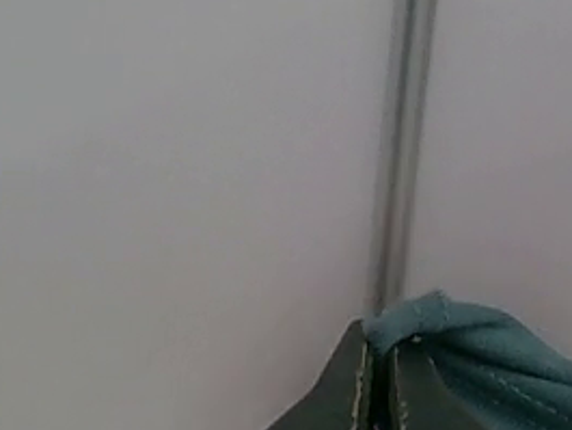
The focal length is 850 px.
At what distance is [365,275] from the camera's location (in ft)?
2.91

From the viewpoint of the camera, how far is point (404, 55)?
0.79m

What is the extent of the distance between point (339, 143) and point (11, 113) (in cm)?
36.7

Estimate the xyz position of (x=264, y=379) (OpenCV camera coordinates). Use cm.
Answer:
(-1.7, 13.7, 70.9)

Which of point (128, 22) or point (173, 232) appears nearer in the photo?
point (128, 22)

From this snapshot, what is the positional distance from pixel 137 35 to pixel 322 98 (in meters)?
0.23

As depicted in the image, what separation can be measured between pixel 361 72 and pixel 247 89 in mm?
198

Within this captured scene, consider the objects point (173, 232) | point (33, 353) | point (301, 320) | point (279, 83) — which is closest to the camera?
point (33, 353)

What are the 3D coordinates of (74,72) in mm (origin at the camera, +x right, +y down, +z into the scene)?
(-106, -72, 445)

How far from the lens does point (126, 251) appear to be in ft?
1.65

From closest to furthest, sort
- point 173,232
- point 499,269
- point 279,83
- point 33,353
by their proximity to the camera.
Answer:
point 33,353 < point 173,232 < point 279,83 < point 499,269

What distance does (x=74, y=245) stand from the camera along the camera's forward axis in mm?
465

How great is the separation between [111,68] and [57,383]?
0.571 ft

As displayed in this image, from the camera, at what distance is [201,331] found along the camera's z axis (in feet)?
1.94

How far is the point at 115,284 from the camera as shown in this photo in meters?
0.50

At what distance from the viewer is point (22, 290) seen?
443mm

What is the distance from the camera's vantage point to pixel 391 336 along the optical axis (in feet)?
0.43

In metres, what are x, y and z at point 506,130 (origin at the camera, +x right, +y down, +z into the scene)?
(0.212, -0.081, 0.797)

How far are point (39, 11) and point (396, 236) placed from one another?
528 mm

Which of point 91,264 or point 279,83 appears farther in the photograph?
point 279,83

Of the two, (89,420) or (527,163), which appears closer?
(89,420)

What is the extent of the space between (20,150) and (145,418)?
0.21m

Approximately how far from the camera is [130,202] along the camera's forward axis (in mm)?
493
